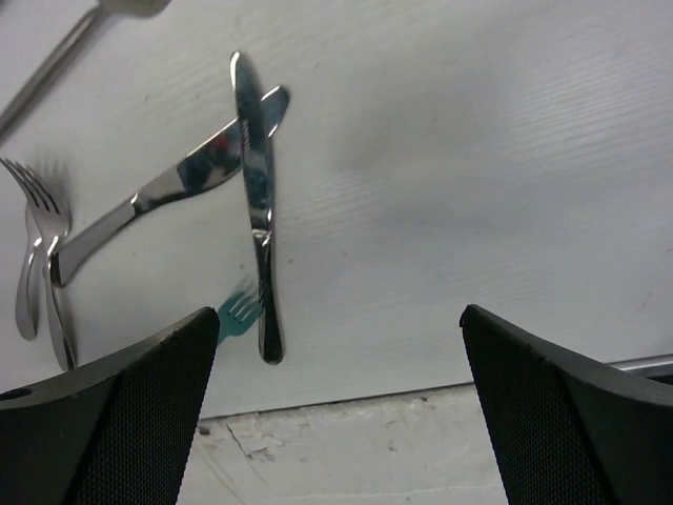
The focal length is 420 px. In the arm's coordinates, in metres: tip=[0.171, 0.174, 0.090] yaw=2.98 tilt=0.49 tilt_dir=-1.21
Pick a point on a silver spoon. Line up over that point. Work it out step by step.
Silver spoon: pixel (70, 46)
Going straight down, the gripper lands at: (381, 227)
Gap right in the image ≈ -0.162 m
Gap up in the image ≈ 0.086 m
Image right, in the arm's axes = (cos(yaw), sin(yaw)) = (cos(2.98), sin(2.98)) = (-0.987, 0.161)
Image up, in the arm's axes = (-sin(yaw), cos(yaw)) = (-0.161, -0.987)
Move = gap right · image right + gap up · image up = -0.162 · (-0.987, 0.161) + 0.086 · (-0.161, -0.987) = (0.146, -0.111) m
Target = tip + move = (0.171, 0.174) + (0.146, -0.111) = (0.317, 0.063) m
Length of the move = √(0.146² + (-0.111)²) = 0.183 m
Lined up to begin with (within 0.02 m)? 0.183 ≥ 0.02, so no
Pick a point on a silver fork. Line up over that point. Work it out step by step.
Silver fork: pixel (49, 210)
Going straight down, the gripper lands at: (381, 227)
Gap right in the image ≈ -0.211 m
Gap up in the image ≈ -0.006 m (as if seen from straight overhead; perspective puts the point's pixel above the landing spot)
Image right, in the arm's axes = (cos(yaw), sin(yaw)) = (cos(2.98), sin(2.98)) = (-0.987, 0.161)
Image up, in the arm's axes = (-sin(yaw), cos(yaw)) = (-0.161, -0.987)
Move = gap right · image right + gap up · image up = -0.211 · (-0.987, 0.161) + (-0.006) · (-0.161, -0.987) = (0.209, -0.028) m
Target = tip + move = (0.171, 0.174) + (0.209, -0.028) = (0.380, 0.146) m
Length of the move = √(0.209² + (-0.028)²) = 0.211 m
Lined up to begin with (within 0.02 m)? 0.211 ≥ 0.02, so no
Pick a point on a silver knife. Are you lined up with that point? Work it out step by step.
Silver knife: pixel (256, 142)
Going straight down, the gripper lands at: (381, 227)
Gap right in the image ≈ -0.066 m
Gap up in the image ≈ 0.042 m
Image right, in the arm's axes = (cos(yaw), sin(yaw)) = (cos(2.98), sin(2.98)) = (-0.987, 0.161)
Image up, in the arm's axes = (-sin(yaw), cos(yaw)) = (-0.161, -0.987)
Move = gap right · image right + gap up · image up = -0.066 · (-0.987, 0.161) + 0.042 · (-0.161, -0.987) = (0.058, -0.052) m
Target = tip + move = (0.171, 0.174) + (0.058, -0.052) = (0.229, 0.122) m
Length of the move = √(0.058² + (-0.052)²) = 0.078 m
Lined up (within 0.02 m)? 0.078 ≥ 0.02, so no
